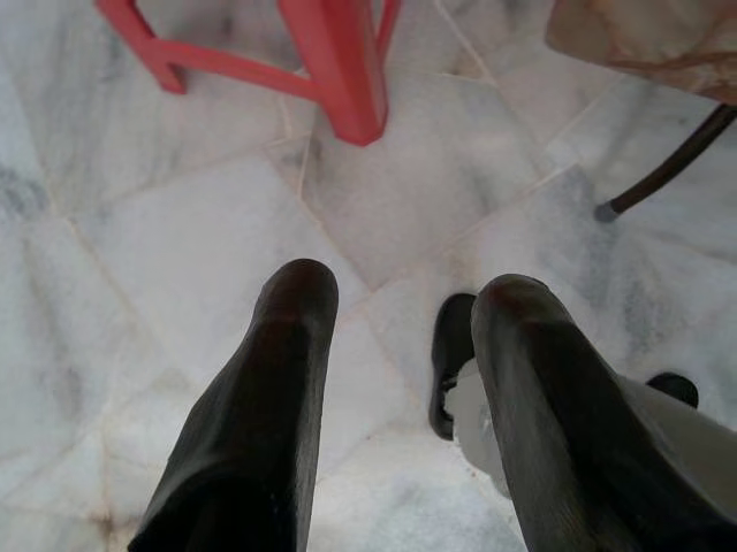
depth of point (358, 163)
(in cm) Leave out the unit.
Answer: 66.2
What's the distance to point (58, 464) from the camera position in cm? Leave out the unit.
Answer: 69.0
Measured from the camera, is point (197, 239) farther than point (337, 91)? Yes or no?
Answer: yes
Checking: how far is point (287, 146) from my camera right now in cm? Leave out the unit.
Answer: 66.8
Based on this photo, what's the distance between point (223, 127) and point (719, 331) in cm? Leave out the unit.
Answer: 74.5
Quick check: how far is point (337, 91) from point (58, 464) in cm? Leave out the unit.
Answer: 66.8
Tell me how far into the scene point (223, 127) sits, measured from the camera. (in cm) Leave out the unit.
Answer: 67.5
What is the distance between point (197, 239) and point (358, 163), measured point to point in cm? Leave out the unit.
Answer: 25.7
